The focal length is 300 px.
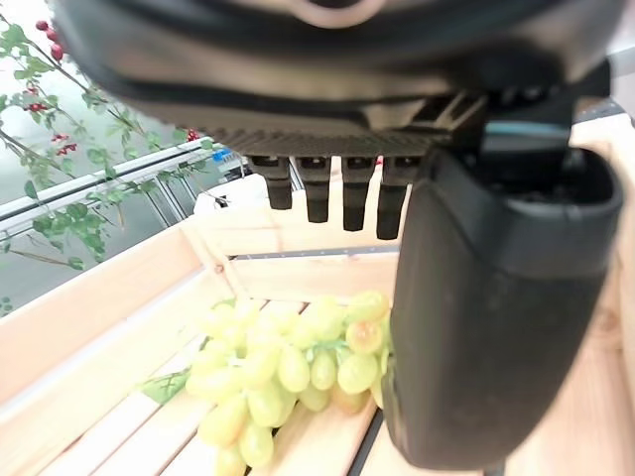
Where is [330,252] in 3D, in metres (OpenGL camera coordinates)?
(-0.004, -0.005, -0.315)

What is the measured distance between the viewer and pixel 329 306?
0.236 m

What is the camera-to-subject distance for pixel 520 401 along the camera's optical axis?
2.83 inches

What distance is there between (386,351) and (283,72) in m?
0.184

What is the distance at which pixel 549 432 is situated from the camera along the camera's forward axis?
163 millimetres

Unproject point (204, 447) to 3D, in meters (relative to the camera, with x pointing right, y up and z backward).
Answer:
(-0.095, -0.145, -0.219)

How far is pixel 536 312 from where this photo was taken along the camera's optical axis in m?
0.060

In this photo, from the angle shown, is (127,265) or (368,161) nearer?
(368,161)

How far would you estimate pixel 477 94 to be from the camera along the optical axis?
0.051 metres

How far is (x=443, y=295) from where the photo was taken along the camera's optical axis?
6.5cm

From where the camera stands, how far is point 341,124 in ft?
0.195

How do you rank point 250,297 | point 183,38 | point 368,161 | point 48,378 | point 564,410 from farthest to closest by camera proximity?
point 250,297 > point 48,378 > point 564,410 > point 368,161 > point 183,38

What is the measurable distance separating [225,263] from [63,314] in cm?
17.2

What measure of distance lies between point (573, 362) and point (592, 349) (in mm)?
174

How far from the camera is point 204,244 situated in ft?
1.332

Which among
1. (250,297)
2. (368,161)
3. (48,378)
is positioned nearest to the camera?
(368,161)

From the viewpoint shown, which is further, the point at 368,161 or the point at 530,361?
the point at 368,161

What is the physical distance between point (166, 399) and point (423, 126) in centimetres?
32.8

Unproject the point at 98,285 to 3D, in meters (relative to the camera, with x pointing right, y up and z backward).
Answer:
(-0.252, -0.040, -0.321)

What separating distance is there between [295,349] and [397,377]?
0.147 m

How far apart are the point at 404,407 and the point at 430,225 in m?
0.054

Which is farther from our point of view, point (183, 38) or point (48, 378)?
point (48, 378)

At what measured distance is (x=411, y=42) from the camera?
0.157ft
